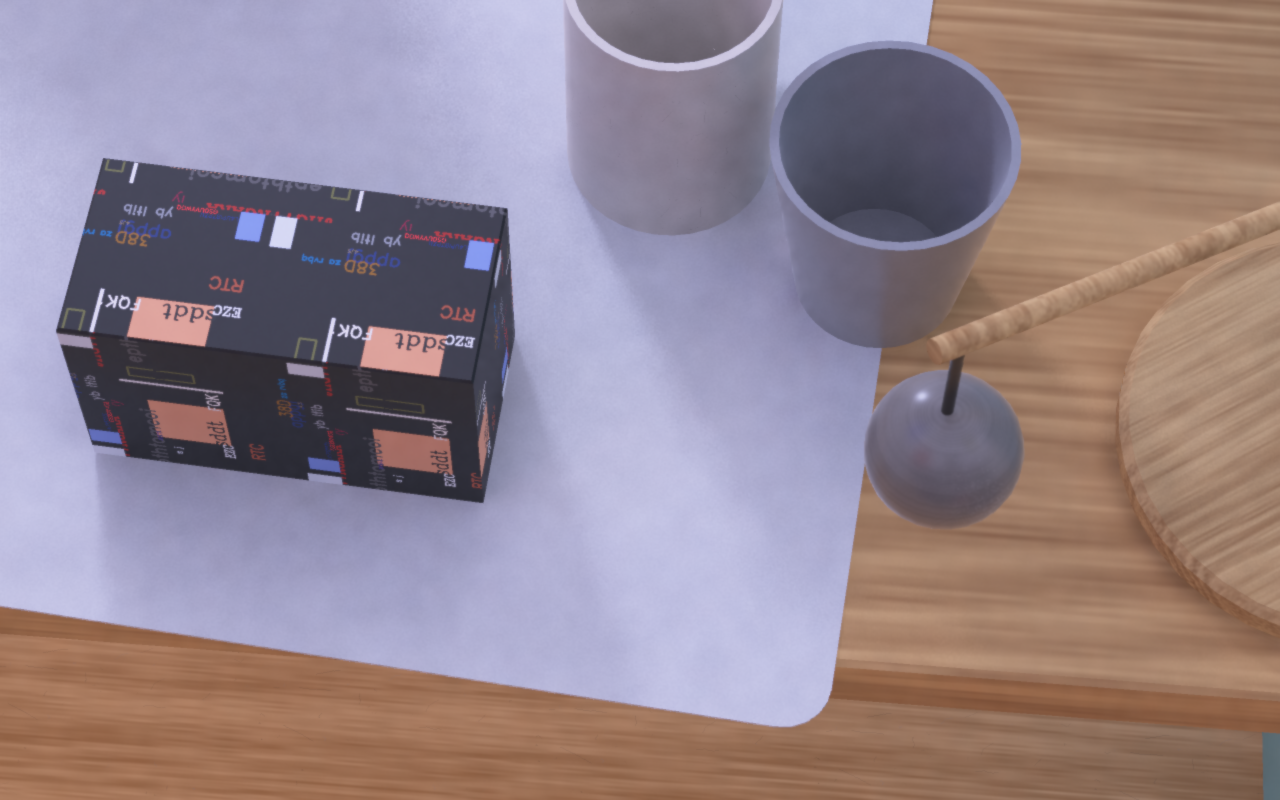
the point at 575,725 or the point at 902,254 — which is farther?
the point at 575,725

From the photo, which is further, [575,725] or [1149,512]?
[575,725]

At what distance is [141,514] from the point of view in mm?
980

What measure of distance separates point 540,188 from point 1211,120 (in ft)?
0.770

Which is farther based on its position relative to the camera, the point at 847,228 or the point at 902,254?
the point at 847,228

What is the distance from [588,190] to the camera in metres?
1.033

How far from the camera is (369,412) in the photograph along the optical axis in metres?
0.939

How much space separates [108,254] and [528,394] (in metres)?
0.150

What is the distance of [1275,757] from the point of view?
1.786 meters

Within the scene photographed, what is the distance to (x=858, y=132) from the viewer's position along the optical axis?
100.2cm

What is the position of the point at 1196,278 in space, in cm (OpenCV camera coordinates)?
(18.5, -4.0, 101.2)

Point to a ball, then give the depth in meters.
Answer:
(943,451), 0.793 meters

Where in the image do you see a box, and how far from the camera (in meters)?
(291, 329), 0.921 meters

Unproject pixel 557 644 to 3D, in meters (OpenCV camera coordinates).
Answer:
(-0.026, 0.077, 0.959)

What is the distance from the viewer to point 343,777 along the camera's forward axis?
1.818m

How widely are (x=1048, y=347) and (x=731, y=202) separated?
0.117 m

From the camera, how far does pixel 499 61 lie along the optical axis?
106.7 centimetres

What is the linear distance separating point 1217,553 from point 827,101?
19.1 centimetres

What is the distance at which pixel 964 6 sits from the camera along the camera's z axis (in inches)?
42.58
